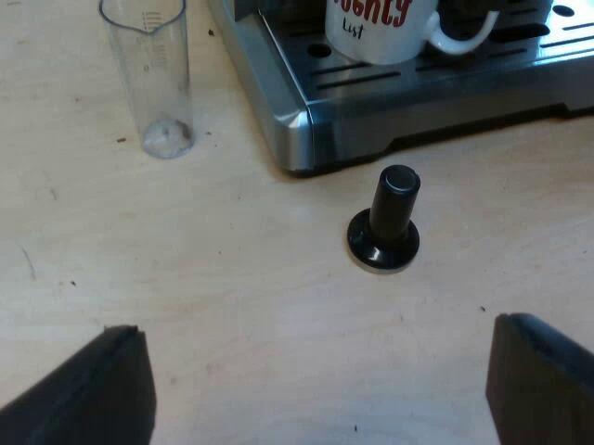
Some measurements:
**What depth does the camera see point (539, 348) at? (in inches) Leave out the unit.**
3.9

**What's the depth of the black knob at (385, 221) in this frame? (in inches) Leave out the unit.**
13.8

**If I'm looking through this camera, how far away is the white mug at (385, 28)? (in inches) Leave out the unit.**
15.4

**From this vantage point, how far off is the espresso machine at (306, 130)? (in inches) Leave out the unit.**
15.2

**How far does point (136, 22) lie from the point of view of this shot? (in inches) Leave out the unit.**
14.6

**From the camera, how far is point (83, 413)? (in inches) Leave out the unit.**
3.5

